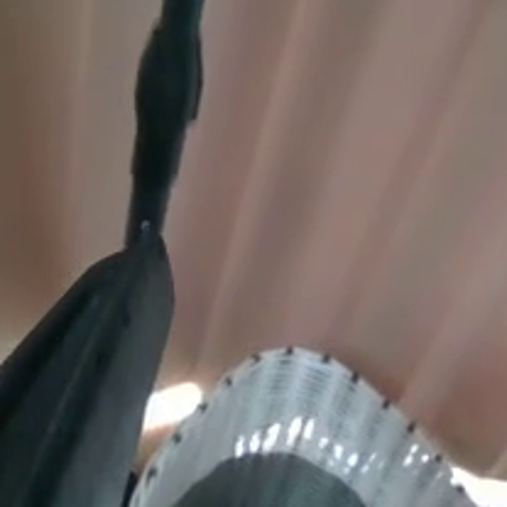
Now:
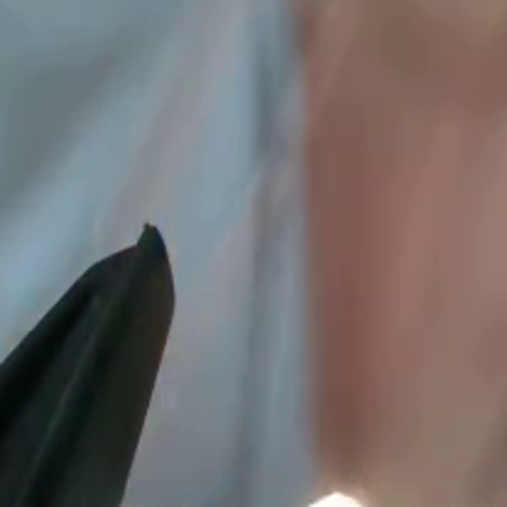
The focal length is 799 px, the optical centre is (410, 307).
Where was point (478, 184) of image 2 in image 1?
out of view
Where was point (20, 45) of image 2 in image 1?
out of view
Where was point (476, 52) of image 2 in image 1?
out of view
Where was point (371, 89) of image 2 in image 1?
out of view
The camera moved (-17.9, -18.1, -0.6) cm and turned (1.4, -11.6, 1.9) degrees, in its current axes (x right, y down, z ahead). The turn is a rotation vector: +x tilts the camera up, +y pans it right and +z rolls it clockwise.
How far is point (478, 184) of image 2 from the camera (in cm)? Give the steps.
Match in image 1: out of view, so can't triangulate
Depth ~ 68.0 cm
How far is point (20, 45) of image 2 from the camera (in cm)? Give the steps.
Match in image 1: out of view, so can't triangulate
Depth ~ 30.9 cm
